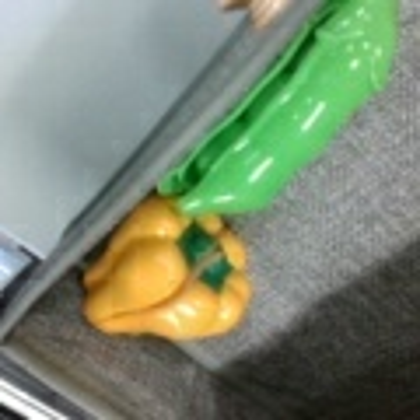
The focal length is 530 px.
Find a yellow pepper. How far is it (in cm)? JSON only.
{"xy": [166, 274], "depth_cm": 16.5}
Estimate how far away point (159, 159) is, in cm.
13.6
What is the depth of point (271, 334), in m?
0.224
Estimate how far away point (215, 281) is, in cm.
17.7
